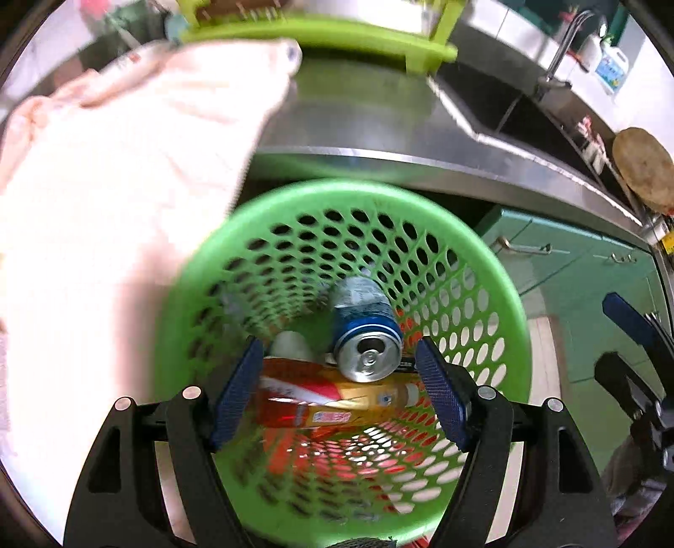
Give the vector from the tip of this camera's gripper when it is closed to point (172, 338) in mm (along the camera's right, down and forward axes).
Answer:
(-103, 6, 3)

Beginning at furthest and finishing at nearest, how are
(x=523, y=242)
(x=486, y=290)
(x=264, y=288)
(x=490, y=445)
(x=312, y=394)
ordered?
(x=523, y=242), (x=264, y=288), (x=312, y=394), (x=486, y=290), (x=490, y=445)

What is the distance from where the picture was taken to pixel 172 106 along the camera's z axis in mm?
168

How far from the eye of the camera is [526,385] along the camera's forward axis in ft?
0.492

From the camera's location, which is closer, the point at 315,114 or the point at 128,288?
the point at 128,288

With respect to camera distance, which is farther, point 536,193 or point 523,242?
point 523,242

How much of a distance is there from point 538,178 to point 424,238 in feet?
0.587

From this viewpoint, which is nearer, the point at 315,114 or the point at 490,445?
the point at 490,445

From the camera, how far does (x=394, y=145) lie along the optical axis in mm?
195

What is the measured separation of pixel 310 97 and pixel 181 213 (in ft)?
0.547

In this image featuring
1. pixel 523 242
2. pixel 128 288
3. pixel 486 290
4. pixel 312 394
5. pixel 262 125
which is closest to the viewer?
pixel 128 288

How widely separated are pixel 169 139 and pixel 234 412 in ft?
0.650

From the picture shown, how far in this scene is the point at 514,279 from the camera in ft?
1.468

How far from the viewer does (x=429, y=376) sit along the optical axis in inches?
3.80

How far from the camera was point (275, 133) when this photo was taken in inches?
7.15

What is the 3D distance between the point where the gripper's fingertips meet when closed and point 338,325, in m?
0.097

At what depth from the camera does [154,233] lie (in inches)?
5.28

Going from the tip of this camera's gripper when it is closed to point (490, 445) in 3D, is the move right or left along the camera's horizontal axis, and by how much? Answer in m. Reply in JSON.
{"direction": "right", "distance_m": 0.040}

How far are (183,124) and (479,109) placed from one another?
0.364 m

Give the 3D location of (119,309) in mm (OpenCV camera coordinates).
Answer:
(-121, 20, 103)

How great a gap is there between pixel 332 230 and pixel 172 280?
0.489 feet

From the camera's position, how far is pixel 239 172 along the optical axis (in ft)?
0.549

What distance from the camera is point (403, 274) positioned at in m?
0.276

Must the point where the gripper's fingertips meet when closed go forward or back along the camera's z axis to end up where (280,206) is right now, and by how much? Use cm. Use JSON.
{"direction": "forward", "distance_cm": 5.7}

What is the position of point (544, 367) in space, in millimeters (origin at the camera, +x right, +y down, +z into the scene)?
(940, 434, 857)

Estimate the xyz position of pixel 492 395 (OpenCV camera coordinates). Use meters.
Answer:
(0.052, 0.041, 0.069)

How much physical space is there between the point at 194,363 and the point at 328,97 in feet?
0.864
